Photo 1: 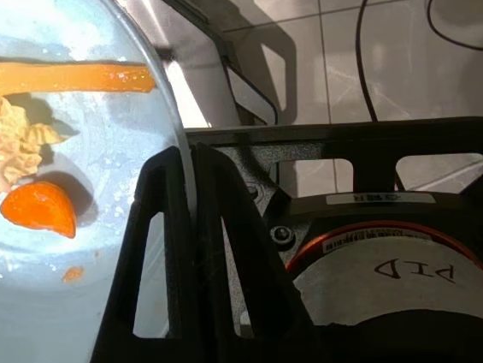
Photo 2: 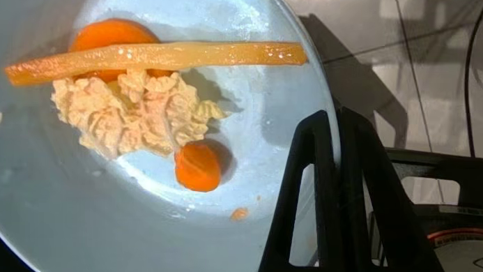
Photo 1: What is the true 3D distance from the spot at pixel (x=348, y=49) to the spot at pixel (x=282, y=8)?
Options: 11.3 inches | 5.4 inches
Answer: 5.4 inches
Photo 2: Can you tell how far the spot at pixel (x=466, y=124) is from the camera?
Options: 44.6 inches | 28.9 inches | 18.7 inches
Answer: 28.9 inches
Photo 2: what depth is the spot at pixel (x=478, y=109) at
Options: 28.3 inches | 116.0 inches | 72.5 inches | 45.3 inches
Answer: 28.3 inches
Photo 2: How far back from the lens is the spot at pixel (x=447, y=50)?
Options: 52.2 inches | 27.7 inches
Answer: 27.7 inches
